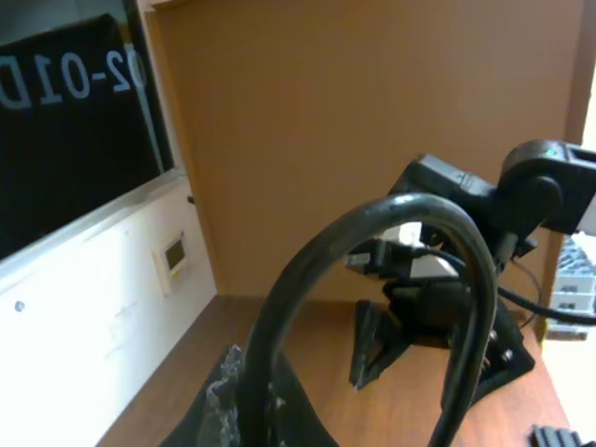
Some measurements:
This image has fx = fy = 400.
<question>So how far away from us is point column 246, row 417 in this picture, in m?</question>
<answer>The camera is 0.063 m from point column 246, row 417.</answer>
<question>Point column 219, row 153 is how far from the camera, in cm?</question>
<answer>The depth is 101.4 cm.</answer>
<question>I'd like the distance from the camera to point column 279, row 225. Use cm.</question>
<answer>105.5 cm or so.</answer>
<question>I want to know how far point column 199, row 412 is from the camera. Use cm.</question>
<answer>Roughly 6.2 cm.</answer>
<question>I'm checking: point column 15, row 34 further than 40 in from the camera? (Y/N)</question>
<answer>N</answer>
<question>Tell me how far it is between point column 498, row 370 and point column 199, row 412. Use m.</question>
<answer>The distance is about 0.298 m.</answer>
